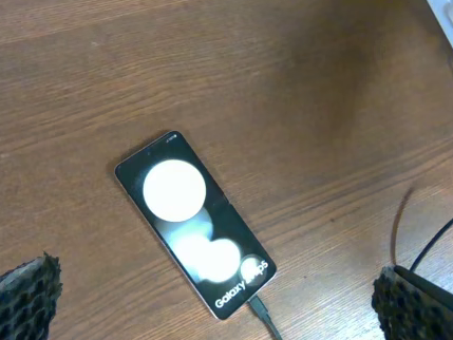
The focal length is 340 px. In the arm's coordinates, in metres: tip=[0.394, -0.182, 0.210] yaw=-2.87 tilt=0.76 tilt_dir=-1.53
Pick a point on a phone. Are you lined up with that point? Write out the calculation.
Phone: at (220, 256)
Going straight down, the gripper lands at: (167, 265)
Error right in the image ≈ 0.046 m
Error up in the image ≈ 0.009 m
Image right, in the arm's axes = (cos(yaw), sin(yaw)) = (cos(-2.87), sin(-2.87)) = (-0.963, -0.268)
Image up, in the arm's axes = (-sin(yaw), cos(yaw)) = (0.268, -0.963)
Move = error right × image right + error up × image up = 0.046 × (-0.963, -0.268) + 0.009 × (0.268, -0.963) = (-0.042, -0.021) m
Target = tip + move = (0.394, -0.182) + (-0.042, -0.021) = (0.352, -0.203) m
Distance to move = √((-0.042)² + (-0.021)²) = 0.047 m
Lined up (within 0.02 m)? 0.047 ≥ 0.02, so no
